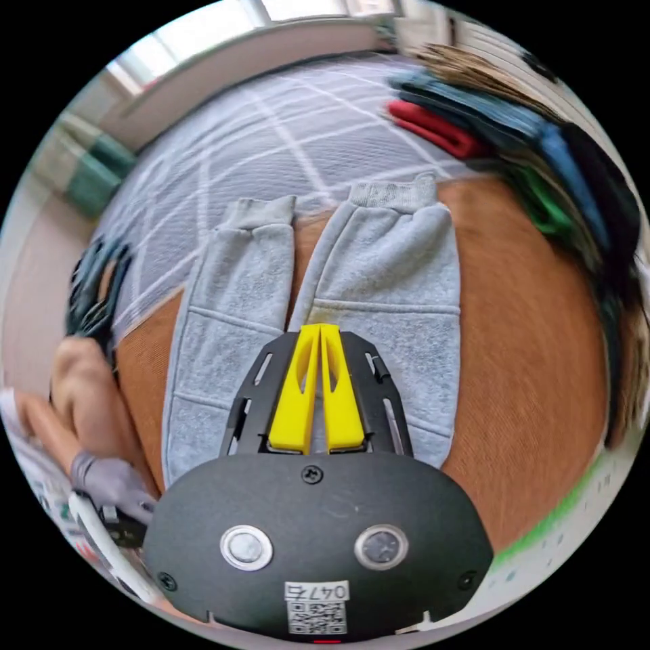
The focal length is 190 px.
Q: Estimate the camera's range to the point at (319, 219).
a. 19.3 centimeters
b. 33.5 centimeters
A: a.
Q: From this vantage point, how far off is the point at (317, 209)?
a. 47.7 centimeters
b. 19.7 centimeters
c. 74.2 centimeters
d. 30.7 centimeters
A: b.
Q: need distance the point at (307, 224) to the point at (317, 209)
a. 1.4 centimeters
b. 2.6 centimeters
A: b.
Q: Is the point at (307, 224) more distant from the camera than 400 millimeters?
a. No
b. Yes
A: a.
